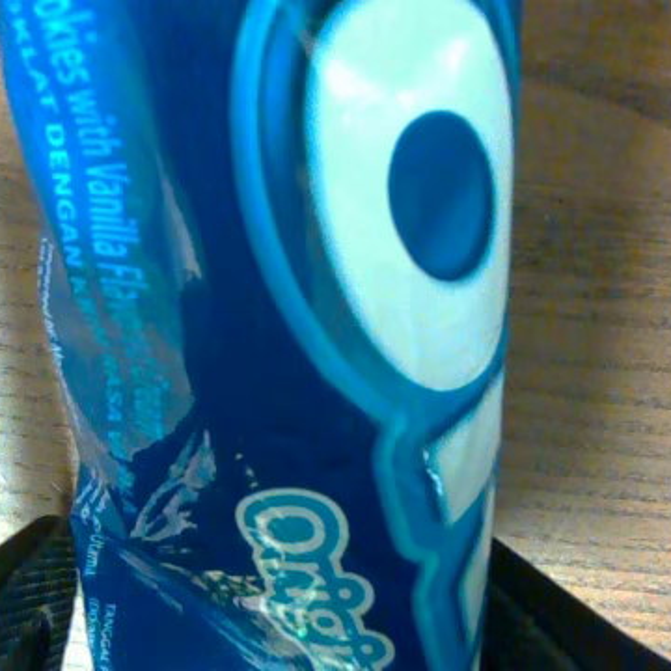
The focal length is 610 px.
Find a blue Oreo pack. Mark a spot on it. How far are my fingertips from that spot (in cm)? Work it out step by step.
Where the fingertips would meet: at (244, 550), depth ~ 9.5 cm
Blue Oreo pack: at (269, 138), depth ~ 3.8 cm
Ahead = object depth - fingertip depth = 3.8 - 9.5 = -5.7 cm
Right of the fingertips ~ 0.2 cm
Down from the fingertips ~ -4.6 cm
Distance = sqrt(ahead**2 + right**2 + down**2) = sqrt((-5.7)**2 + 0.2**2 + (-4.6)**2) = 7.3 cm
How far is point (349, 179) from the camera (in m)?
0.040
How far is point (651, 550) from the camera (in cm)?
9.6
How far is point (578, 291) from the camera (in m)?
0.083
